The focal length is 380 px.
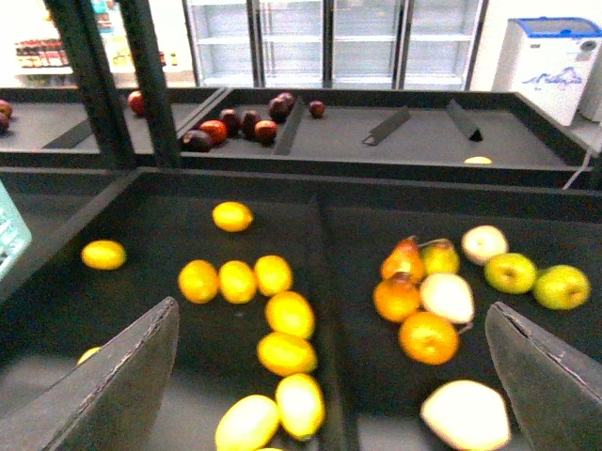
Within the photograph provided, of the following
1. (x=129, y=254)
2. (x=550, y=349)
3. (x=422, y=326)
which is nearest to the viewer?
(x=550, y=349)

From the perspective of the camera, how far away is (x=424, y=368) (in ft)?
1.804

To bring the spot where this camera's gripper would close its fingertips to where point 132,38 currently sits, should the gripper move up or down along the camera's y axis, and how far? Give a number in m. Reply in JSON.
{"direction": "up", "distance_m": 0.446}

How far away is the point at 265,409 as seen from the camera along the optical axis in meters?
0.466

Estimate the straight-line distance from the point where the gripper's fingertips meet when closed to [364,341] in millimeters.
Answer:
531

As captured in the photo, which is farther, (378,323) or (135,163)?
(135,163)

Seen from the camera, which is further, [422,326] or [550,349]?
[422,326]

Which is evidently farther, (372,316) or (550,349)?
(372,316)

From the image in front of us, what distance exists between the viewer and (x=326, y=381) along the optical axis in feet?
1.630

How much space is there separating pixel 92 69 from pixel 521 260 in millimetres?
958

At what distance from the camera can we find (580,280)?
611mm

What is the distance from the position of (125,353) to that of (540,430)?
9.0cm

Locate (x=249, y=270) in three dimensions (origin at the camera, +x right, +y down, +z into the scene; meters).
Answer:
(-0.094, 0.074, 0.688)

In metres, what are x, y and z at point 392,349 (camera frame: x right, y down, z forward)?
(0.143, 0.186, 0.582)

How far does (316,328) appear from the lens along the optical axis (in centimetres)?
58.0

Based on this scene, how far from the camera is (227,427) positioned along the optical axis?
0.447 metres

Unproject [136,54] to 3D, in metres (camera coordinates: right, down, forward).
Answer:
(-0.371, -0.396, 0.838)

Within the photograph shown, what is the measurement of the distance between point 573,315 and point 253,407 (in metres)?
0.540

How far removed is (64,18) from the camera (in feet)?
2.512

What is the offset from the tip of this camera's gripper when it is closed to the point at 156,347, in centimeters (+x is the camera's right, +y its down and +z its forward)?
(-4.1, 0.4, -1.6)

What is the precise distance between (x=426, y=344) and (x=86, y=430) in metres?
0.535

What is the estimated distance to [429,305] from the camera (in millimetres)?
612

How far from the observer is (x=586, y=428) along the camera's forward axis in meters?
0.070

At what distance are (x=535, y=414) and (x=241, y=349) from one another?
21.79 inches

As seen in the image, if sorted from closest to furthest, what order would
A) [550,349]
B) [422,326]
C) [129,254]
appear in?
[550,349] → [422,326] → [129,254]

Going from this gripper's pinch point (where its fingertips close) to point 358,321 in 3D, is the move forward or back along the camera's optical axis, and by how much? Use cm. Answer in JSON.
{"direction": "forward", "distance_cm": 53.3}

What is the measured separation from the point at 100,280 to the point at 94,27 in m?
0.542
